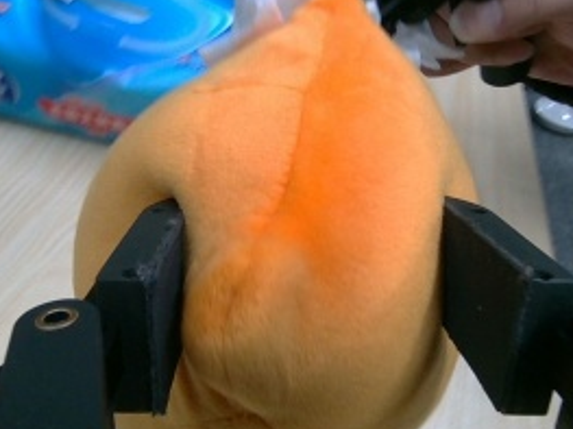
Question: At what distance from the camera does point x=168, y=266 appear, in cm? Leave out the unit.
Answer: 7.7

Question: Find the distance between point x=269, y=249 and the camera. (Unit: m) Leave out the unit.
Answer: 0.083

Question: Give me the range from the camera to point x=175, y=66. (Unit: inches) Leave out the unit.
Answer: 10.0

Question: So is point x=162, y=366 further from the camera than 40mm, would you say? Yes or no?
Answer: yes

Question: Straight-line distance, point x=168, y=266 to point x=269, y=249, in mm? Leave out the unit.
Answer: 17

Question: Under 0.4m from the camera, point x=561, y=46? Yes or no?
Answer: yes

